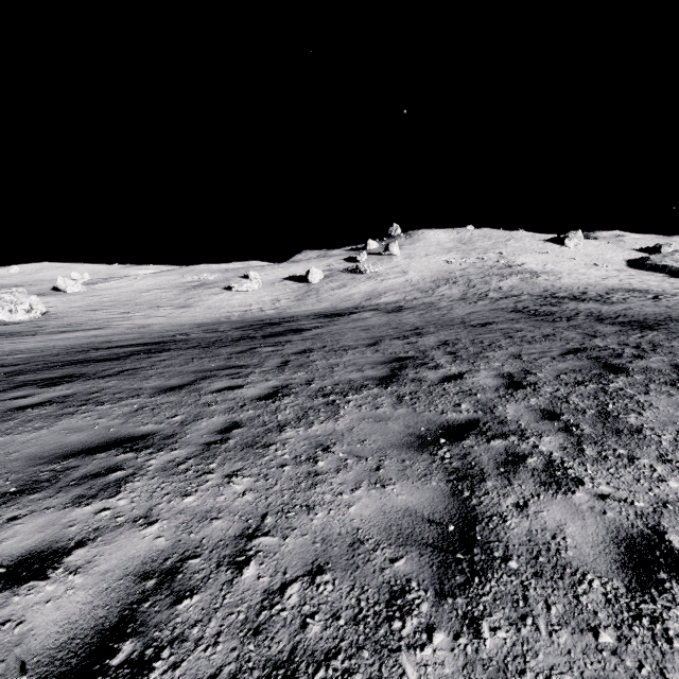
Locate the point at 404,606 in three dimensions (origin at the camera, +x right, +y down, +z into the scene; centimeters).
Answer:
(37, 151, 192)

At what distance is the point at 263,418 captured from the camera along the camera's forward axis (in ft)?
15.5

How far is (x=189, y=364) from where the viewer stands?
8.98m

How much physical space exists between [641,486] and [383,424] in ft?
8.04

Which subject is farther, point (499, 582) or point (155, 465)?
point (155, 465)

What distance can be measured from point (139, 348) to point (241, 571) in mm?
12981

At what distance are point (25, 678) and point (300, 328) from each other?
15.5 metres

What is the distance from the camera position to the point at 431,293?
3450cm

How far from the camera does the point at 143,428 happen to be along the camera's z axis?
15.1 ft

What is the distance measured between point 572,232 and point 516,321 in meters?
63.1

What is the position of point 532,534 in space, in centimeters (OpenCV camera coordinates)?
(136, 137, 239)

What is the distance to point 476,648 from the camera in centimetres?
169

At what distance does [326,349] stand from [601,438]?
7.23 meters

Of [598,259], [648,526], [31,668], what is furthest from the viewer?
[598,259]

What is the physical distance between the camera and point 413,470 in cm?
325

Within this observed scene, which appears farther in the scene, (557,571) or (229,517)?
(229,517)

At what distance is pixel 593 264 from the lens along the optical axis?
2052 inches

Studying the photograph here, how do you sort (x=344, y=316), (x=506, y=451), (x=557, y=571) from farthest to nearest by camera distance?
1. (x=344, y=316)
2. (x=506, y=451)
3. (x=557, y=571)

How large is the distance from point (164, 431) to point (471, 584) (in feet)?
12.8

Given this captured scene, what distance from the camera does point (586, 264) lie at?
5184cm

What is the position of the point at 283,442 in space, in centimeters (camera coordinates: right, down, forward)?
(-65, 120, 394)

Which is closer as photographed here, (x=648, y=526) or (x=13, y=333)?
(x=648, y=526)

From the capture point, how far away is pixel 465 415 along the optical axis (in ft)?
14.6
